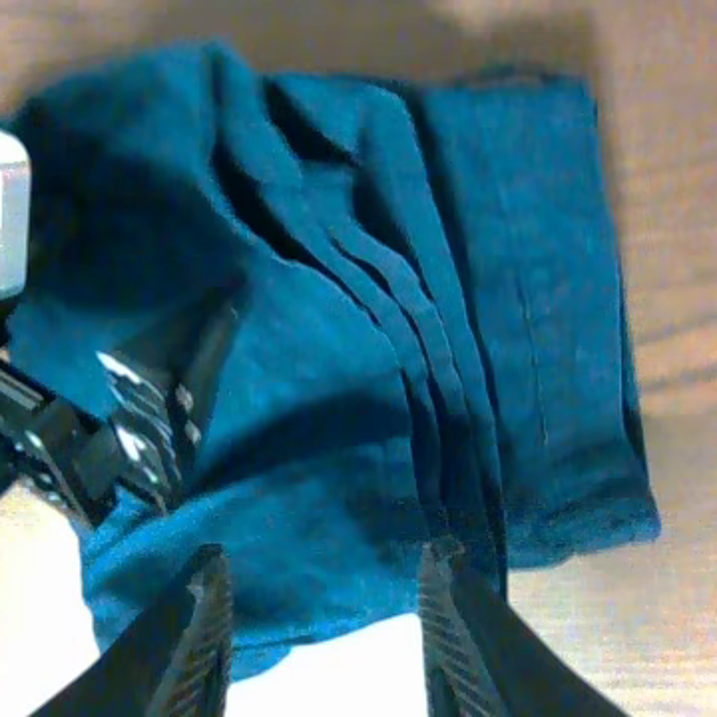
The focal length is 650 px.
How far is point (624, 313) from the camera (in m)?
0.281
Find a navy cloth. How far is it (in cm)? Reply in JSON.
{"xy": [427, 419], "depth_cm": 28.4}
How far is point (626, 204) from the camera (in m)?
0.290
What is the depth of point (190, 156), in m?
0.267
